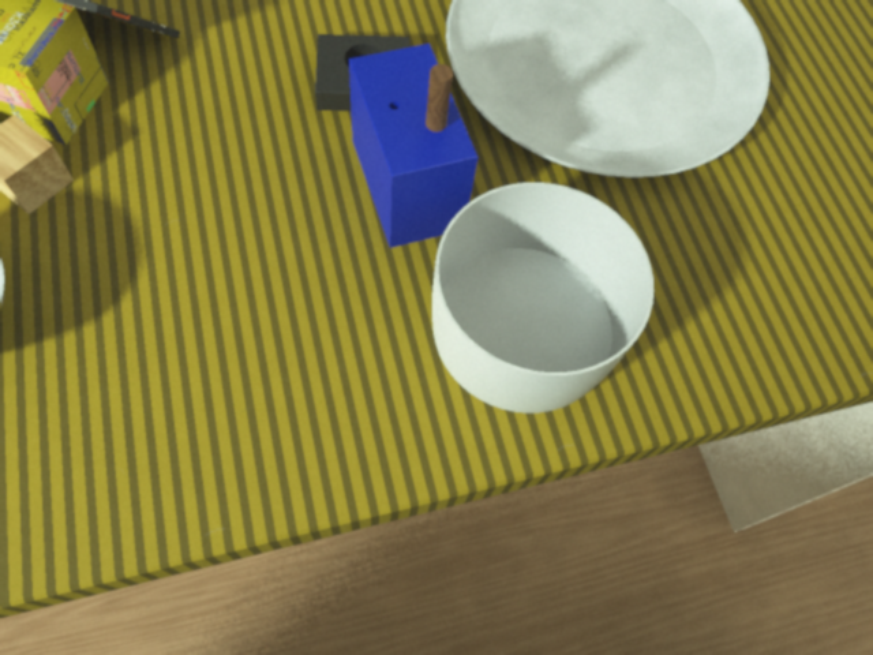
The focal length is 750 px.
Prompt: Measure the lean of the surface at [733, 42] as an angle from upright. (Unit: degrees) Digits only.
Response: 68

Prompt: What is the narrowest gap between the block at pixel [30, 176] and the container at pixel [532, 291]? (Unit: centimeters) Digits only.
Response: 24.4

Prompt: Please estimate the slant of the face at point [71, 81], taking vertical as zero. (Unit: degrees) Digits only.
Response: 0

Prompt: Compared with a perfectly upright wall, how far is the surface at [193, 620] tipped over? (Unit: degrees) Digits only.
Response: 90

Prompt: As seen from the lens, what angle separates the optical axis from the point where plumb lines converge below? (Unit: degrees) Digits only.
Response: 25

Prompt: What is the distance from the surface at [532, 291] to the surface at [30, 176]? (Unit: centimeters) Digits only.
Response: 31.2

